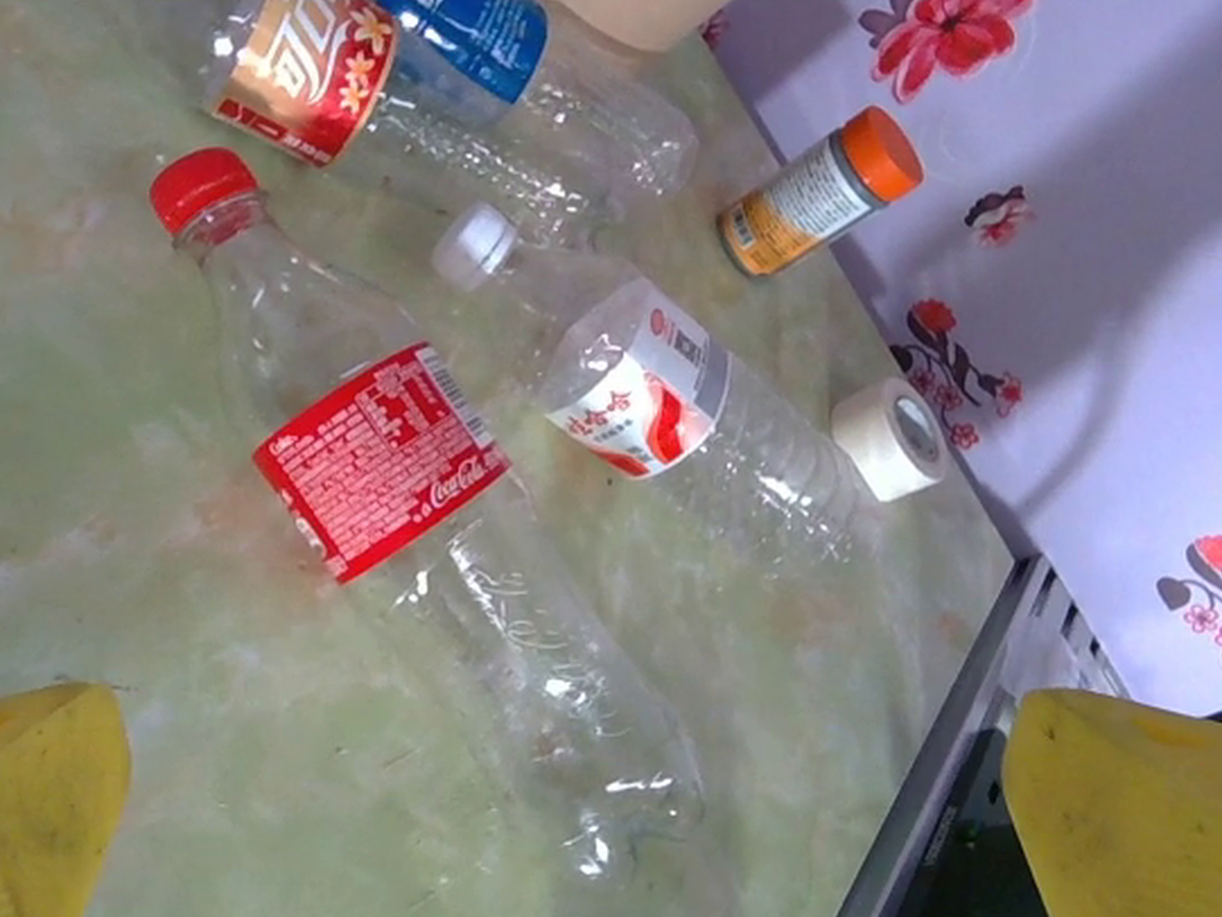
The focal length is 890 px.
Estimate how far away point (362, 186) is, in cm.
35.5
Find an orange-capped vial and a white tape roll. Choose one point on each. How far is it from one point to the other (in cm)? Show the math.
Orange-capped vial: at (861, 168), depth ≈ 47.6 cm
White tape roll: at (886, 428), depth ≈ 49.9 cm
Offset in the image plane ≈ 14.2 cm
Depth offset = 49.9 − 47.6 = 2.3 cm
Distance = √(offset in the image plane² + depth offset²) = √(14.2² + 2.3²) = 14.4 cm
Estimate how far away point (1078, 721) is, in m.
0.082
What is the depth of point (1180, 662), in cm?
62.8
